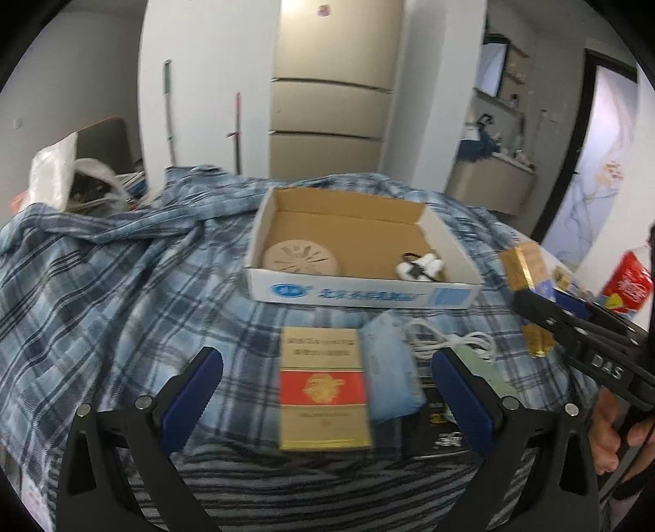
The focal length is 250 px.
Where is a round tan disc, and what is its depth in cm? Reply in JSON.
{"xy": [290, 255], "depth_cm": 26.3}
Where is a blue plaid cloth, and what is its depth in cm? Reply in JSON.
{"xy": [117, 344], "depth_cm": 15.3}
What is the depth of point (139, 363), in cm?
15.8
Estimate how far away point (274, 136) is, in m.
0.976
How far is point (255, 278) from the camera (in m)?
0.209
